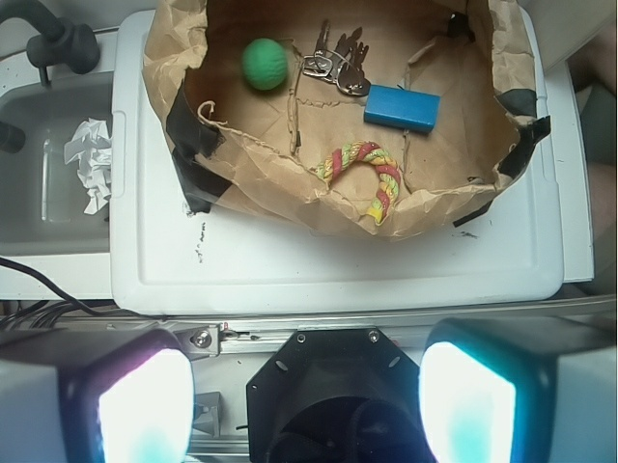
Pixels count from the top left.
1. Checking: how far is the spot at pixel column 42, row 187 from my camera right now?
31.5cm
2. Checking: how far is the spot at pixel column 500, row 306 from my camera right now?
27.7cm
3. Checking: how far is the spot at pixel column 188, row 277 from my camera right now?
28.6cm
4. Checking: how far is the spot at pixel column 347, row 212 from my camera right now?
17.6cm
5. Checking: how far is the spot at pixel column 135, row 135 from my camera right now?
29.8cm
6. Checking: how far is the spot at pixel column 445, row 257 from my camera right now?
28.0cm
